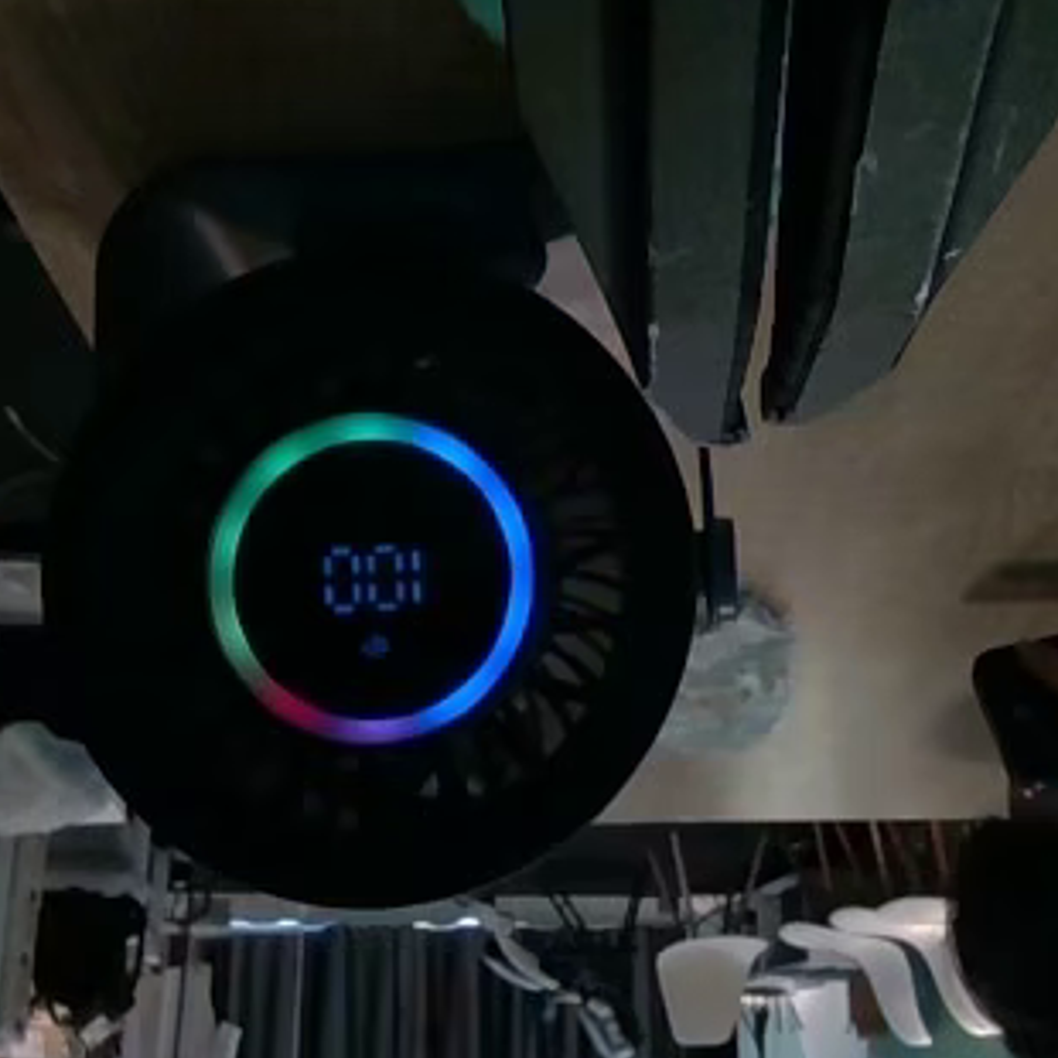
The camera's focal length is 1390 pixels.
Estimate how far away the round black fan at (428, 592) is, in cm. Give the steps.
Real size ≈ 12.3 cm
Edges: (48, 552), (692, 620)
Size in pixels = √((692 - 48)² + (620 - 552)²) = 648 px
Depth = focal length · real size / size in pixels = 1390 · 12.3 / 648 = 26.4 cm
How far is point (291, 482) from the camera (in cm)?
26.9
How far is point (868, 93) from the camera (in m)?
0.072
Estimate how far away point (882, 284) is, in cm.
8.5
